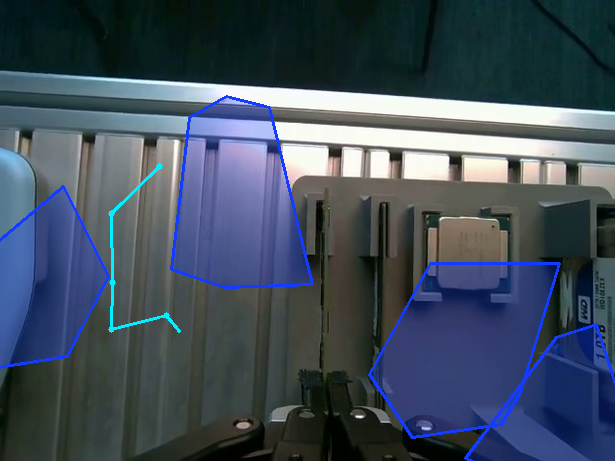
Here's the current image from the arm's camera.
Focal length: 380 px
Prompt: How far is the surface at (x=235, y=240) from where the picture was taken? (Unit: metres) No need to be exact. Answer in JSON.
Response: {"result_m": 0.24}

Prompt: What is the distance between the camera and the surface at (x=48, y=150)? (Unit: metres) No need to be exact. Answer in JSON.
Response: {"result_m": 0.24}

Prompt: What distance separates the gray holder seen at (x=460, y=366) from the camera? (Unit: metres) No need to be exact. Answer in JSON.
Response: {"result_m": 0.23}

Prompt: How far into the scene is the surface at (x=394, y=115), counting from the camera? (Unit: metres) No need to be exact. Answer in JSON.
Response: {"result_m": 0.25}

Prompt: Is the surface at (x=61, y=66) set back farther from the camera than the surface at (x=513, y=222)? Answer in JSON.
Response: {"result": true}

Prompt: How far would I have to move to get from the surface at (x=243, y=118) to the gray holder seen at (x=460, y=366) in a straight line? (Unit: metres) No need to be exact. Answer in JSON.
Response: {"result_m": 0.21}

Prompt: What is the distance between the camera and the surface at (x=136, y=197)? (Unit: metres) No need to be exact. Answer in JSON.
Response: {"result_m": 0.24}

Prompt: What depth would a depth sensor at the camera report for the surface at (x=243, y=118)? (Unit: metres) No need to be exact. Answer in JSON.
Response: {"result_m": 0.25}

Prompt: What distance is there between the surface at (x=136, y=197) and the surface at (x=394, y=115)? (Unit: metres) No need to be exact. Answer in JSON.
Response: {"result_m": 0.18}

